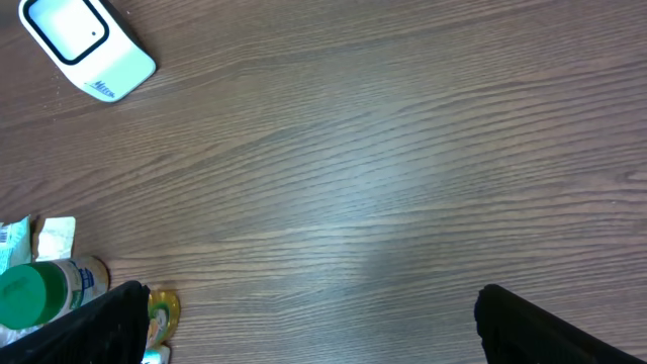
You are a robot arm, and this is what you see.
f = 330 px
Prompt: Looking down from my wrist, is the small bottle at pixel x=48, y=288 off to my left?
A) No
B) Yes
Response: B

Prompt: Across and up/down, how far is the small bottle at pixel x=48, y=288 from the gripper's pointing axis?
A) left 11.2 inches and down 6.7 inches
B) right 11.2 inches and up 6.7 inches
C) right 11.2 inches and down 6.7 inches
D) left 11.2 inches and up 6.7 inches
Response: A

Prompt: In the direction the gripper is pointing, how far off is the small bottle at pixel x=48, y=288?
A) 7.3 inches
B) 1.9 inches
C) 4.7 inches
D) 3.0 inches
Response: A

